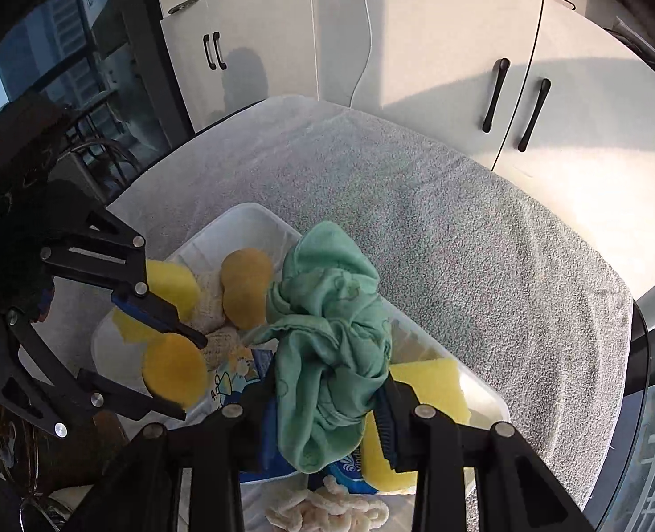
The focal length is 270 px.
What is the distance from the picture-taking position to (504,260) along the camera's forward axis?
0.225m

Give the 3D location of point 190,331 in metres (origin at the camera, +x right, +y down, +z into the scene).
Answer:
(-0.075, 0.034, 0.133)

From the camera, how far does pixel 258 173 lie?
302mm

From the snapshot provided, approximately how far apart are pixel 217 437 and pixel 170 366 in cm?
7.0

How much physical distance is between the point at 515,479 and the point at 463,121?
1.505 feet

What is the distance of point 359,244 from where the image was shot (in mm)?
238

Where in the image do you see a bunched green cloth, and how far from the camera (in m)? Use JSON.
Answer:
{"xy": [330, 334], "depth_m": 0.089}

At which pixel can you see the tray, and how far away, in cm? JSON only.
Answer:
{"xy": [246, 218], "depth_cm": 22.8}

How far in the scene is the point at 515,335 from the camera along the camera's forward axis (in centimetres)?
18.3

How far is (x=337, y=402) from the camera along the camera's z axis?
0.088 meters

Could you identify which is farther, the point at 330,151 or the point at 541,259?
the point at 330,151

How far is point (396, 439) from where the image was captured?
66 mm

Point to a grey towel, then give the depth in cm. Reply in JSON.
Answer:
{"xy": [460, 249], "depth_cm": 23.2}

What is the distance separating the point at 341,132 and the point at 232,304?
28.7 cm

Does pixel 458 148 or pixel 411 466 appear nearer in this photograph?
pixel 411 466

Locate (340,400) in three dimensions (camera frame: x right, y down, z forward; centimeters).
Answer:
(0.4, 4.7, 8.7)

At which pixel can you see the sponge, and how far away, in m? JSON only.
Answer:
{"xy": [174, 370], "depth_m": 0.113}

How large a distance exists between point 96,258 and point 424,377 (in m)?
0.184

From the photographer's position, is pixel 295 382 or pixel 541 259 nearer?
pixel 295 382

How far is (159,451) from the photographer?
51 millimetres

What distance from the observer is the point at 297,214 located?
262mm

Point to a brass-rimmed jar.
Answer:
(14,450)
